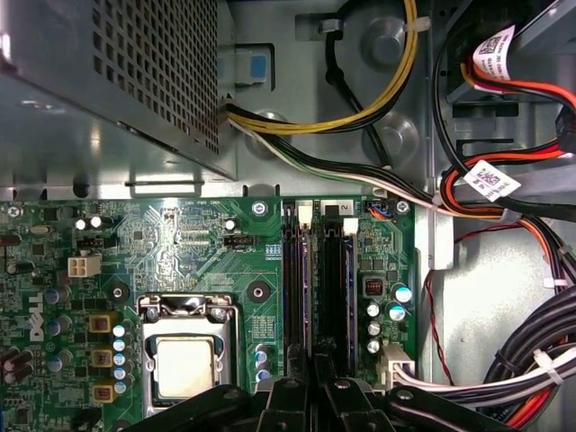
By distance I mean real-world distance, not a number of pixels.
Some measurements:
Point (53,237) and point (488,262) are 9.3 inches apart.
From the viewpoint of this photo, point (517,319) is 7.7 inches away.
From the camera, point (53,237) is more distant than point (206,88) by 2.0 inches.
The camera is separated from point (31,384) by 7.5 inches.
Looking through the camera, point (488,262) is about 7.6 inches away.
Relative to the camera, point (258,374) sits at a depth of 7.2 inches.
The real-world distance between point (258,374) and point (57,265) is approximately 4.8 inches.
The camera sees point (57,265) at a depth of 7.5 inches.
